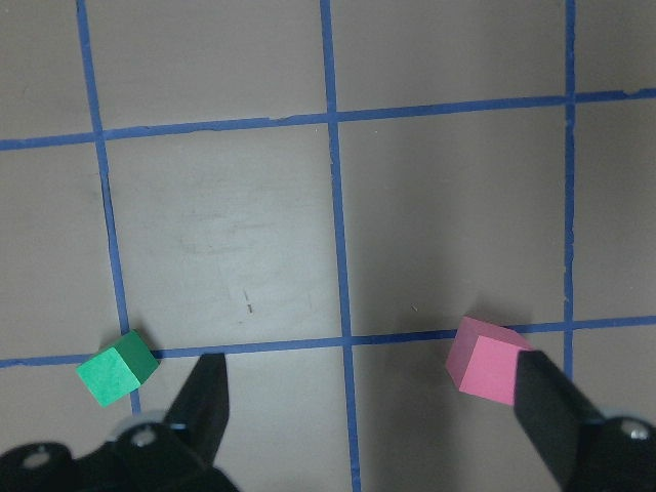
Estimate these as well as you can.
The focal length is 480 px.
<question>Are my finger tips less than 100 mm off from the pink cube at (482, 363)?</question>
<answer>nope</answer>
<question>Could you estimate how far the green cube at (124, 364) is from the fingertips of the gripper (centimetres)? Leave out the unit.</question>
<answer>39</answer>
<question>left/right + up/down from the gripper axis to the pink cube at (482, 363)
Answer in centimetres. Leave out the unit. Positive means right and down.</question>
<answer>12, 13</answer>
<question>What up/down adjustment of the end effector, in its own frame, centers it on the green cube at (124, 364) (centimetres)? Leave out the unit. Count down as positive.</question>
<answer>14</answer>
